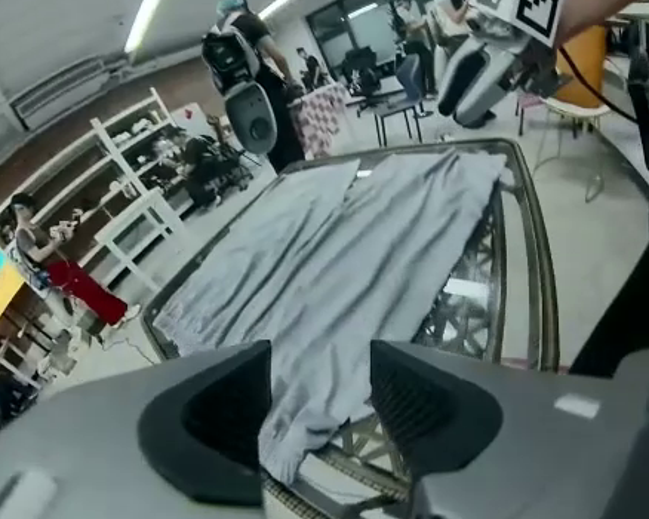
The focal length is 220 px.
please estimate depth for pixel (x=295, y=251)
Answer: Roughly 0.360m.
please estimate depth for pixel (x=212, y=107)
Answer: Roughly 3.556m.
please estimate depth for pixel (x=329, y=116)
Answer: Roughly 1.732m.
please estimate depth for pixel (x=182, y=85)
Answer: Roughly 2.973m.
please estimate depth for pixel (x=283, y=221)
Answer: Roughly 0.441m.
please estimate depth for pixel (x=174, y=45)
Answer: Roughly 2.404m.
